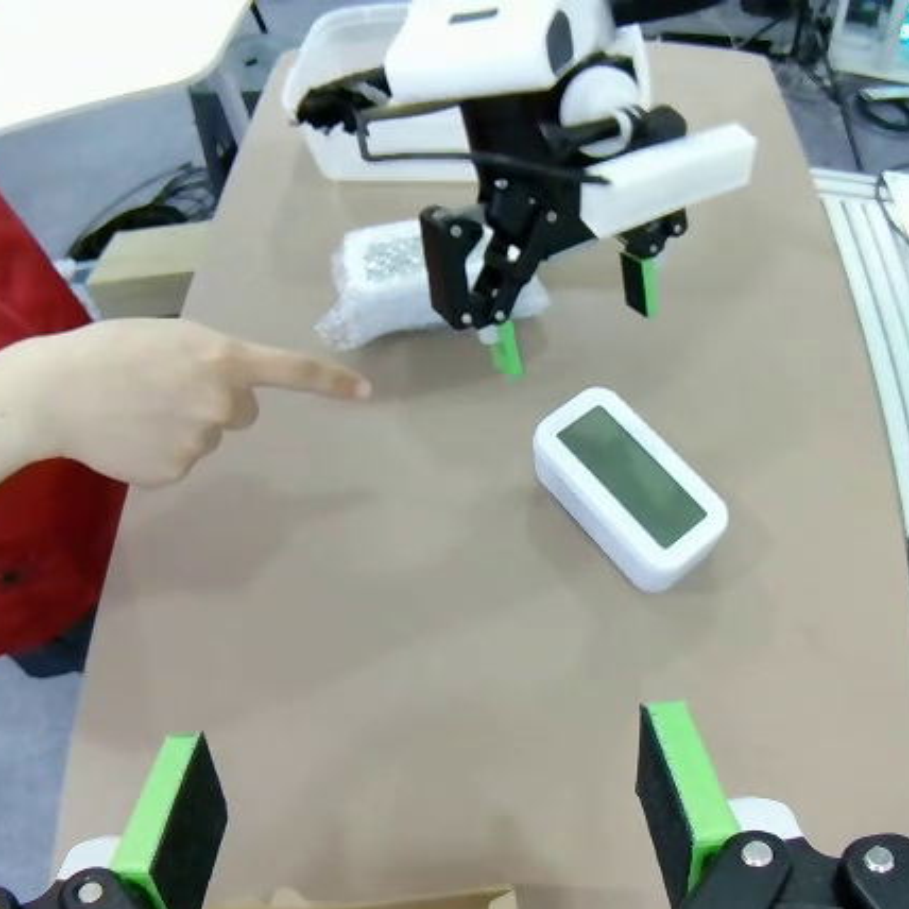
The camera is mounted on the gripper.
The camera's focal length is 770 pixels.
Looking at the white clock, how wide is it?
3.1 inches

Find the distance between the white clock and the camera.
19.1 inches

